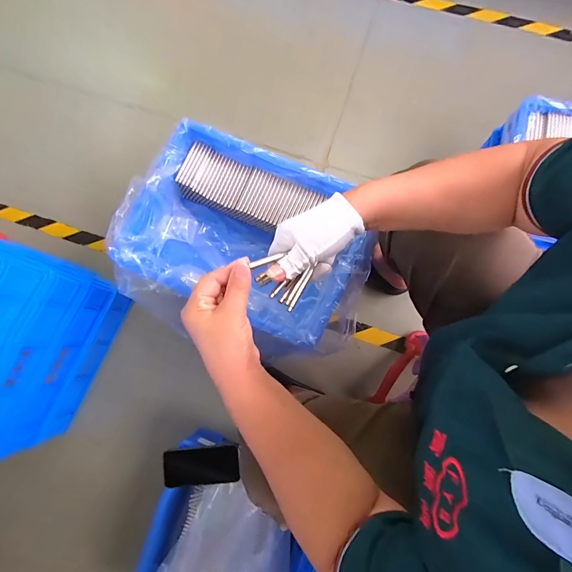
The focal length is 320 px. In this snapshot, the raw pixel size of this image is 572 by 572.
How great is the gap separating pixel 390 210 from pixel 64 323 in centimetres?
67.5

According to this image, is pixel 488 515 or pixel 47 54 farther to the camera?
pixel 47 54

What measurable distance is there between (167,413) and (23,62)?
110.8 centimetres

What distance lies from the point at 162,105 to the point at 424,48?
925 mm

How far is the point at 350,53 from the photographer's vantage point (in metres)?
1.10

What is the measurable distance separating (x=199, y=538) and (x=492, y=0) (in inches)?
63.65

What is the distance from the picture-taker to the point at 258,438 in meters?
0.29

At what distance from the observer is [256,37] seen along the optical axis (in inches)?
44.35

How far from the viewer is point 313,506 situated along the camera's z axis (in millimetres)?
301

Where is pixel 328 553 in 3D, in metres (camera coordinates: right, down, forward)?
(0.039, 0.245, 0.294)

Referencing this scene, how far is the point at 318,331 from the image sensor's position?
54.2cm

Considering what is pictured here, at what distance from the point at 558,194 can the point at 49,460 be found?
73.16 inches

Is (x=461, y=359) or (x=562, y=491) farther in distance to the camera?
(x=461, y=359)

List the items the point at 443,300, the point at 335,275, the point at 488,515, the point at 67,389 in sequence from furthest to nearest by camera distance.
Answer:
1. the point at 67,389
2. the point at 335,275
3. the point at 443,300
4. the point at 488,515

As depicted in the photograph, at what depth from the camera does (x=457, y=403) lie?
9.74 inches

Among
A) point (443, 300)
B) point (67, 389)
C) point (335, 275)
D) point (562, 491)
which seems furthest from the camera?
point (67, 389)

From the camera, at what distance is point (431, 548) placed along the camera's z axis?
21.4 centimetres

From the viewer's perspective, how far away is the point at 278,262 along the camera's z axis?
0.34 meters

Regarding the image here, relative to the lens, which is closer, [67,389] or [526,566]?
[526,566]

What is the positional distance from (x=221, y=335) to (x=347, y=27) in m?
1.21

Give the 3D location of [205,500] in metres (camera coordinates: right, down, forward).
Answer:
(-0.168, 0.449, 0.669)

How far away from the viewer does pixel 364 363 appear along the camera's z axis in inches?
32.35

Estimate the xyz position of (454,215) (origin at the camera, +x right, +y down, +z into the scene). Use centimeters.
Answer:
(19.1, -7.9, 36.2)
